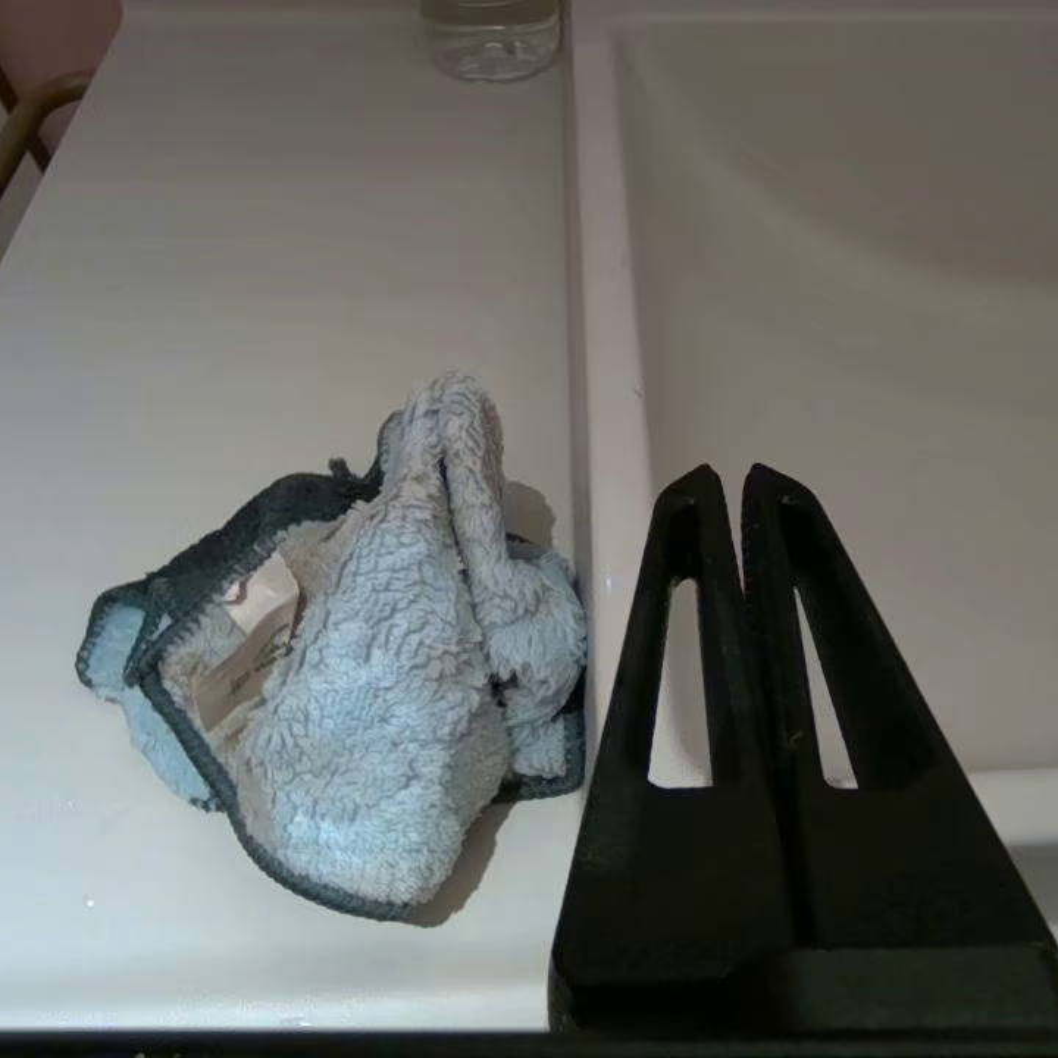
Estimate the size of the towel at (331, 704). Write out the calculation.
Actual size ≈ 11.5 cm
Edge pixels: (187, 798), (561, 557)
Apparent size = sqrt((561 - 187)^2 + (798 - 557)^2) = 445 px
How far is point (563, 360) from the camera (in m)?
0.355
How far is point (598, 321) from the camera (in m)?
0.280
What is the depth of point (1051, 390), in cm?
40.7
